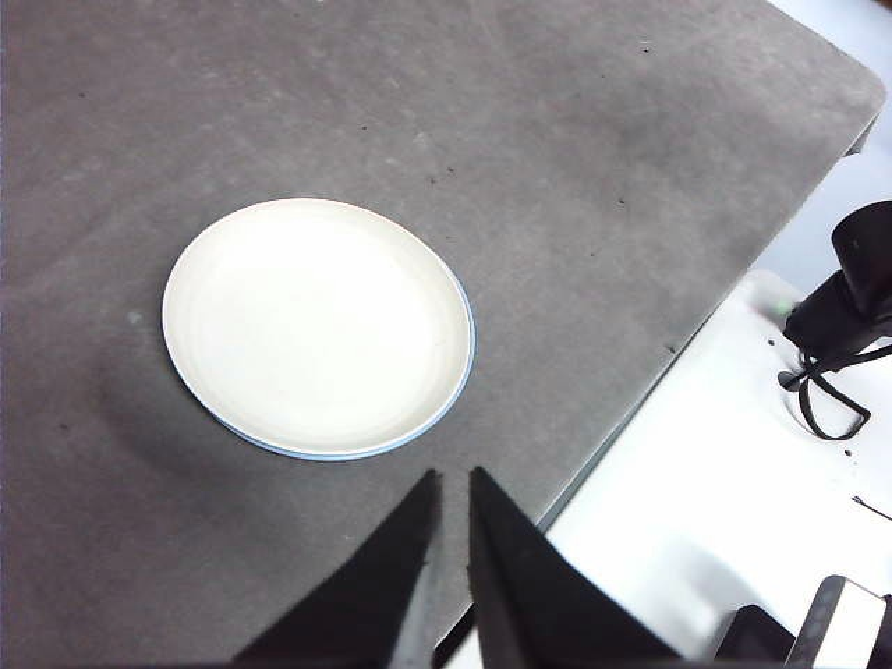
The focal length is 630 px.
Judging by the image, how wide do you think the white plate at [321, 328] is? Round it.
~22 cm

distance camera the white plate at [321, 328]
Round it.
~45 cm

